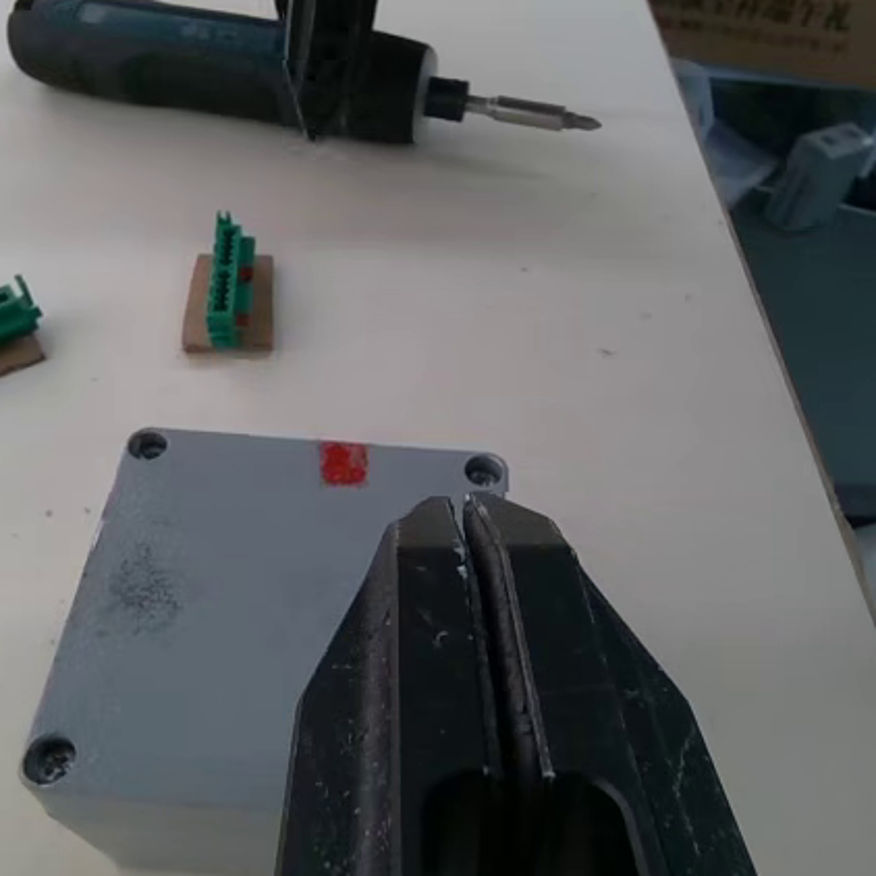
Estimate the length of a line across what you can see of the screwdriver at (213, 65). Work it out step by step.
Physical size ≈ 23.1 cm
Edges: (8, 38), (590, 117)
Size in pixels = √((590 - 8)² + (117 - 38)²) = 587 px
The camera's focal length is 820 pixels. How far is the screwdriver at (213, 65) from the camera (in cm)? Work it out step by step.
Distance from the camera = focal length × physical size / size in pixels = 820 × 23.1 / 587 = 32.3 cm
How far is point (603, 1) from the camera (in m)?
0.423
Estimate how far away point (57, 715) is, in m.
0.132
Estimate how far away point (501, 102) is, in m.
0.319
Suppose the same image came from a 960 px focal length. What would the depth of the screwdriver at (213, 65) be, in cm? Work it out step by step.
Distance from the camera = focal length × physical size / size in pixels = 960 × 23.1 / 587 = 37.8 cm
